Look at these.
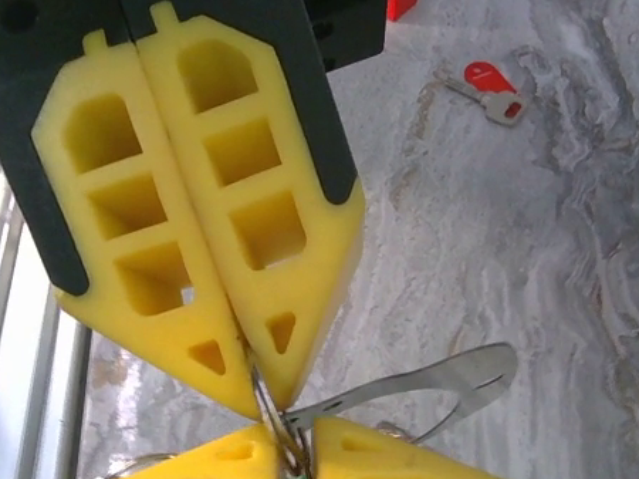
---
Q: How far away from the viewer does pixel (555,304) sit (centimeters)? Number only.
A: 29
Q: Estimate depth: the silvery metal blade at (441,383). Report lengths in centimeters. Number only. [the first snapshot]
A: 27
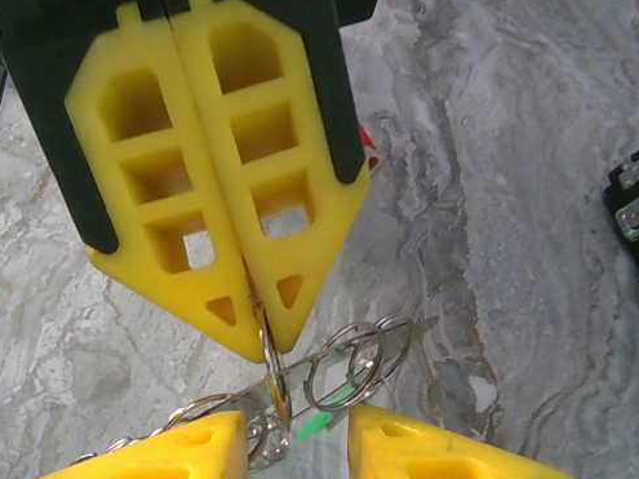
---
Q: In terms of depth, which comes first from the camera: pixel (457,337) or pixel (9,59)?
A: pixel (9,59)
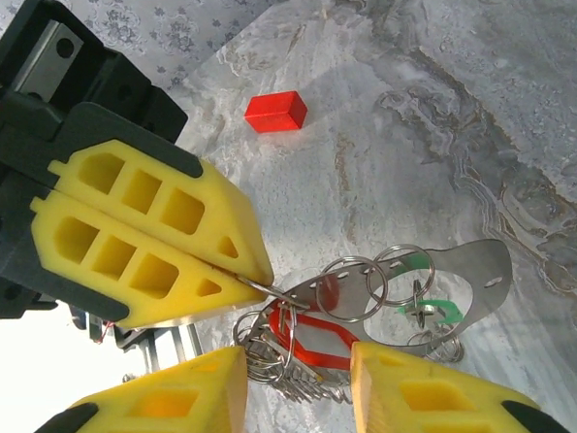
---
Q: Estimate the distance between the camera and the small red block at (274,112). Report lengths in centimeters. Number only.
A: 40
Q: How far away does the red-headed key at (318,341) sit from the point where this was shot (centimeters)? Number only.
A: 12
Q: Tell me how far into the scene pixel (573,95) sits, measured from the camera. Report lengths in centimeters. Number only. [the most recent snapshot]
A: 28
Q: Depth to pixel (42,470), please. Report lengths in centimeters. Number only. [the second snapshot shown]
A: 22
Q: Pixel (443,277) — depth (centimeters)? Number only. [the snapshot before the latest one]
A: 34
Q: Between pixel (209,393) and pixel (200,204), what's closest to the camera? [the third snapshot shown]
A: pixel (209,393)
